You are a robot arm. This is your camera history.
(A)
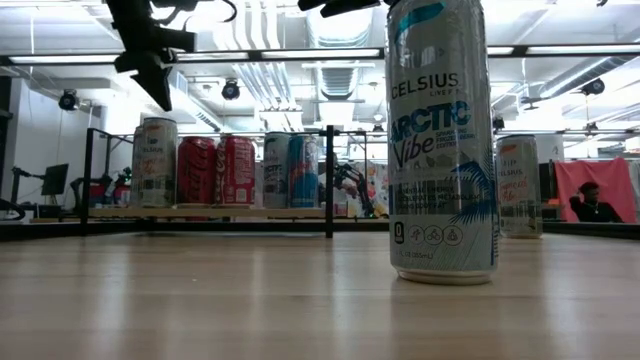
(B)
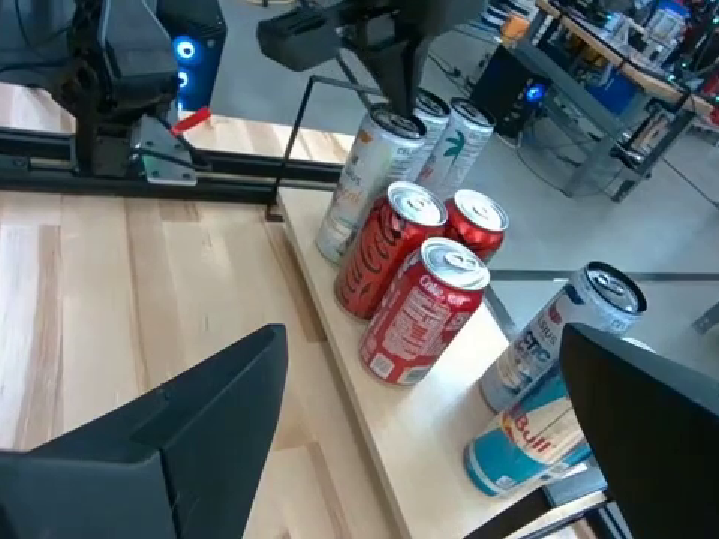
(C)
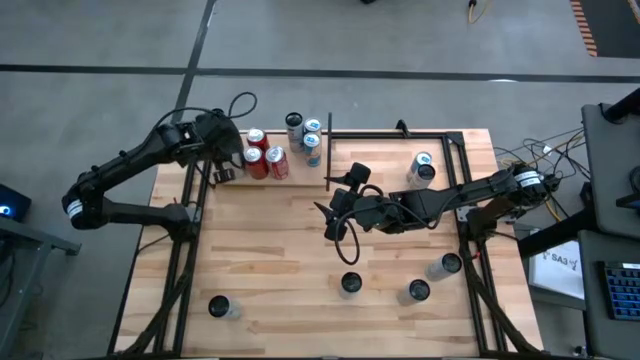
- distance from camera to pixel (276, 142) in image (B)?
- 69.9 centimetres.
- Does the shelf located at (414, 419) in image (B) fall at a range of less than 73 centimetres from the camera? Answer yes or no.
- Yes.
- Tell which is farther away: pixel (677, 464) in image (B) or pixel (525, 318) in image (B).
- Pixel (525, 318) in image (B).
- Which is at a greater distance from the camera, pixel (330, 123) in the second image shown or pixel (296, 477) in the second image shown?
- Pixel (330, 123) in the second image shown.
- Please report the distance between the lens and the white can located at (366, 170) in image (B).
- 42.5 centimetres.
